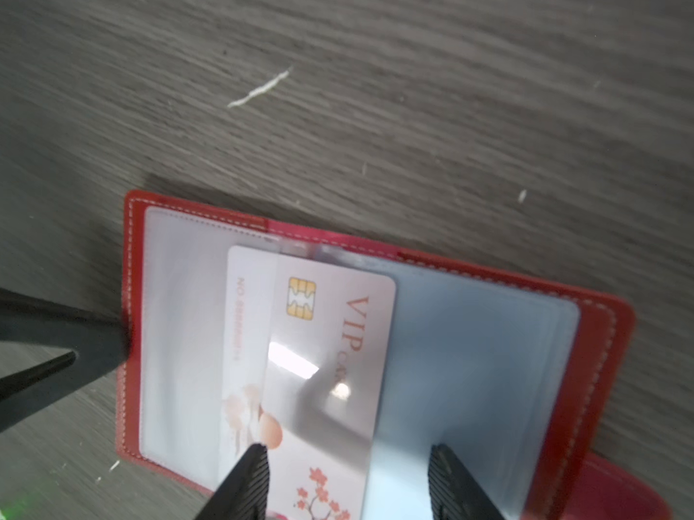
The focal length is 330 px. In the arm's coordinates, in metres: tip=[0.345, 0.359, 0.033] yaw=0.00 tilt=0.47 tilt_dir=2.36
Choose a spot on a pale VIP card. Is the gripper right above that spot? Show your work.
Pale VIP card: at (332, 362)
Going straight down, the gripper lands at: (365, 448)
Offset right in the image ≈ -0.011 m
Offset up in the image ≈ 0.025 m
Image right, in the arm's axes = (cos(yaw), sin(yaw)) = (cos(0.00), sin(0.00)) = (1.000, 0.000)
Image up, in the arm's axes = (-sin(yaw), cos(yaw)) = (0.000, 1.000)
Move = offset right * image right + offset up * image up = -0.011 * (1.000, 0.000) + 0.025 * (0.000, 1.000) = (-0.011, 0.025) m
Goal = tip + move = (0.345, 0.359) + (-0.011, 0.025) = (0.334, 0.384) m
Length of the move = sqrt((-0.011)^2 + 0.025^2) = 0.027 m
Lined up (within 0.02 m)? 0.027 >= 0.02, so no
